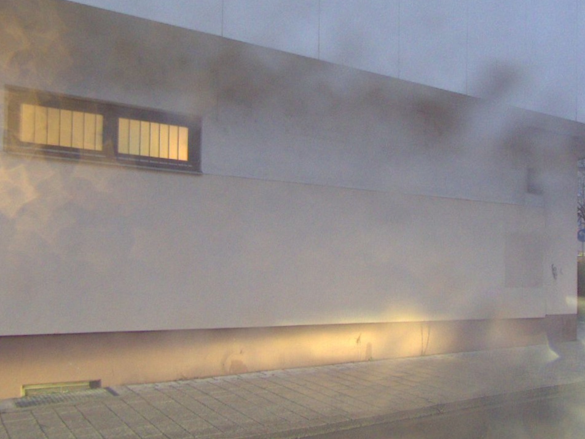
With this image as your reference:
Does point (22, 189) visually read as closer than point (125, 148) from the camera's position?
Yes

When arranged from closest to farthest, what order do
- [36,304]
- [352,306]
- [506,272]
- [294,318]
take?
[36,304], [294,318], [352,306], [506,272]

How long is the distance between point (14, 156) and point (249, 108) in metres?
2.89

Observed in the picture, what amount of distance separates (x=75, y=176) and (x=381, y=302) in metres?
4.58

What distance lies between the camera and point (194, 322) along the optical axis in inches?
289

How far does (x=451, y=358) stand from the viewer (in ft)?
30.7

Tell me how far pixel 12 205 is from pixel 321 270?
3.94m

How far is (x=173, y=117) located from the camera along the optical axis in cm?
747

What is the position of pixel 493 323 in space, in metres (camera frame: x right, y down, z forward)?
(3.41, 1.70, 10.12)

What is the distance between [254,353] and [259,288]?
81cm

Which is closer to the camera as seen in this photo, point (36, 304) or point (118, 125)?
point (36, 304)

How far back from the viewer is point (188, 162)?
7491 mm

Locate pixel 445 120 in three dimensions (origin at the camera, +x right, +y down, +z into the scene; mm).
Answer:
(2459, -1514, 9758)

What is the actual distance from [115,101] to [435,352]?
5719mm

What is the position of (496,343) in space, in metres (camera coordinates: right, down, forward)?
(3.42, 2.00, 9.98)

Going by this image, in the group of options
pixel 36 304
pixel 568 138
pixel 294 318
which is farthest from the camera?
pixel 568 138

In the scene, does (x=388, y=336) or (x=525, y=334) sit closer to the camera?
(x=388, y=336)

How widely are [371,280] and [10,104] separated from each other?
514 centimetres

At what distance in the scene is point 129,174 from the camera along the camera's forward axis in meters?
7.06

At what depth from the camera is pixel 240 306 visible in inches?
303

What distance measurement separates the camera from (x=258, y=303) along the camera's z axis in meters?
7.81

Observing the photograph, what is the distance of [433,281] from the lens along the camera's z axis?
30.9 ft

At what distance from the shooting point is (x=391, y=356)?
8751 mm
